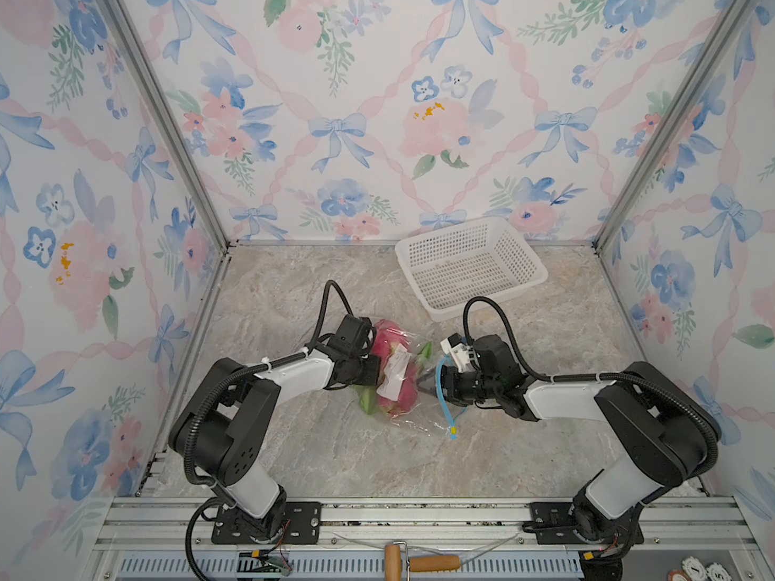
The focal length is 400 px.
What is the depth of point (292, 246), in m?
1.22
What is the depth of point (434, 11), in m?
0.79
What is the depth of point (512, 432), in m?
0.87
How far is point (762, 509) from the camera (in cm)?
72.6
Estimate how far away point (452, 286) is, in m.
1.11
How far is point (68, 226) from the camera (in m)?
0.65
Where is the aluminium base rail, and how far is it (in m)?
(322, 541), 0.745 m
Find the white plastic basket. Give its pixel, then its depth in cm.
(463, 269), 115.6 cm
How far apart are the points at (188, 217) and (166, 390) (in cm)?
45.5
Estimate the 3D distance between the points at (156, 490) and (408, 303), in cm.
70.0
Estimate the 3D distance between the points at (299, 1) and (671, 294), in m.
1.06
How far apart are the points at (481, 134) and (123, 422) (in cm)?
102.9
